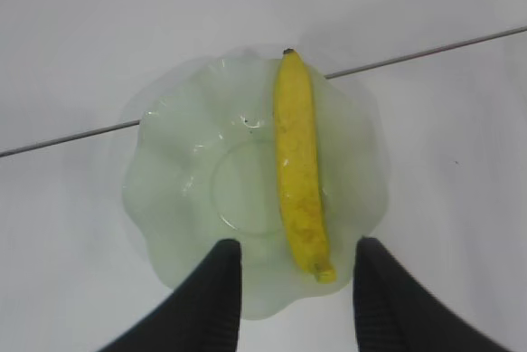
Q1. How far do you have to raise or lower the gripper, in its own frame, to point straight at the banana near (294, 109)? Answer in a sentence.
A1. It's 3.0 cm down.

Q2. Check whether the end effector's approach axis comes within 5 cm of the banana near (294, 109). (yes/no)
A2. yes

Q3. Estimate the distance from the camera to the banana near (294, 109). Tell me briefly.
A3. Close to 38.5 cm.

